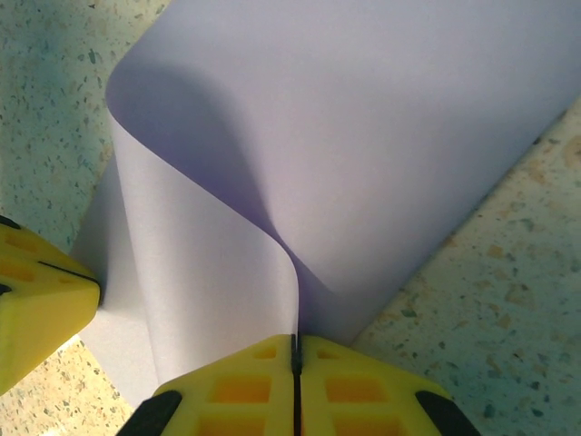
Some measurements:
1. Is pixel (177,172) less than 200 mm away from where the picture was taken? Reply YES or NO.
YES
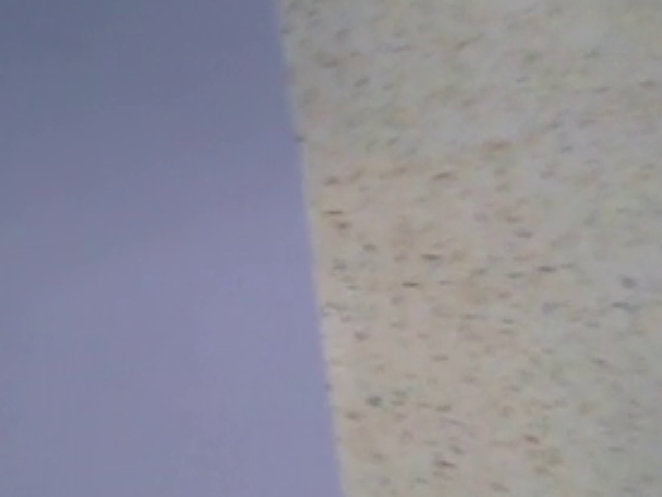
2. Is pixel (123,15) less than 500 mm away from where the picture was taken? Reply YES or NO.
YES
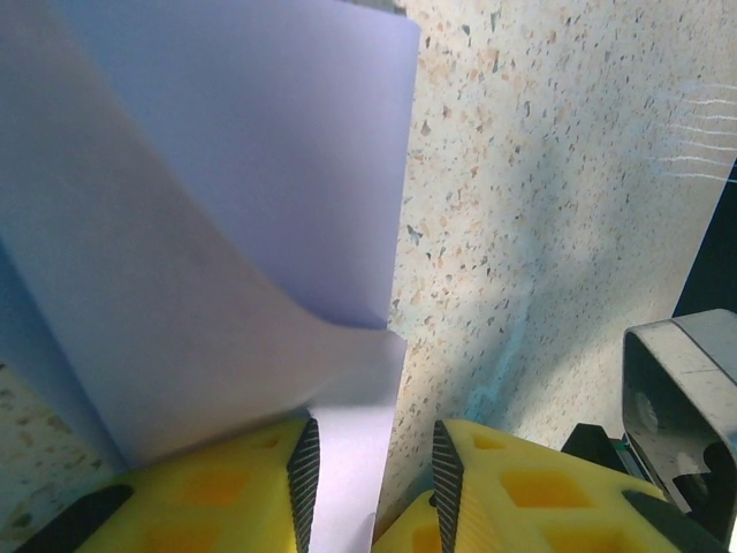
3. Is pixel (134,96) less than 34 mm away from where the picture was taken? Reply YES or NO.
NO
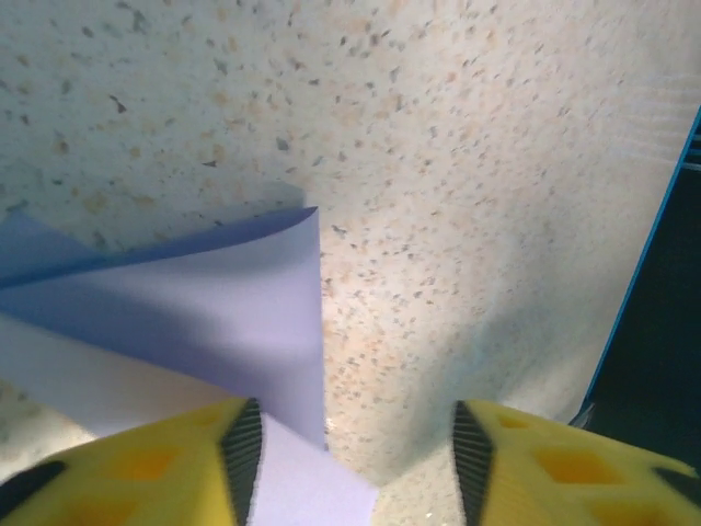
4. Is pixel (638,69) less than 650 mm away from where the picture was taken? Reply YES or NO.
YES
